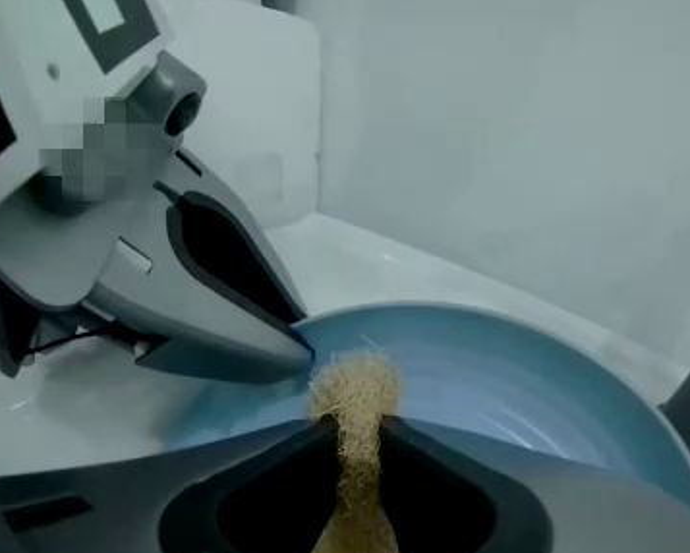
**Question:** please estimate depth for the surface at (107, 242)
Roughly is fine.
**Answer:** 6 cm, roughly.

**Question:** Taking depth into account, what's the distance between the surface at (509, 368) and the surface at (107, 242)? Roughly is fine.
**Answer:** It's about 15 cm.

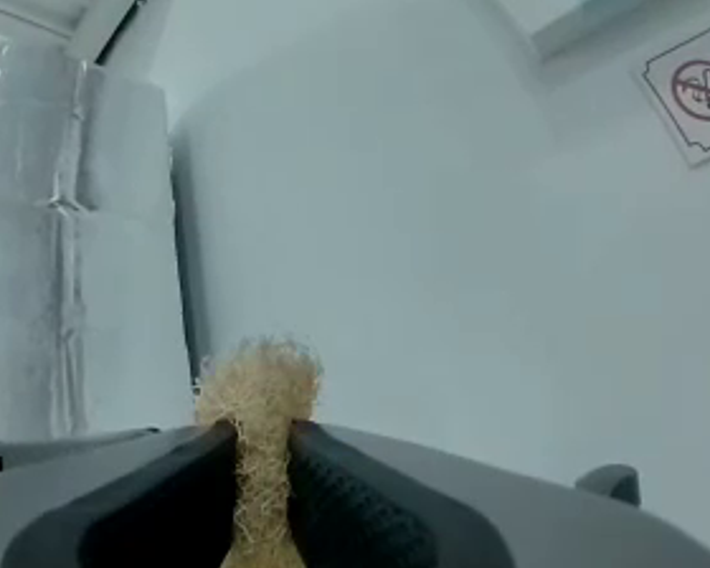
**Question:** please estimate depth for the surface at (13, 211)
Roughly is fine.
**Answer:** 36 cm, roughly.

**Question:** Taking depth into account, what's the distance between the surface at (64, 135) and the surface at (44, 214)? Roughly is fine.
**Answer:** It's about 15 cm.

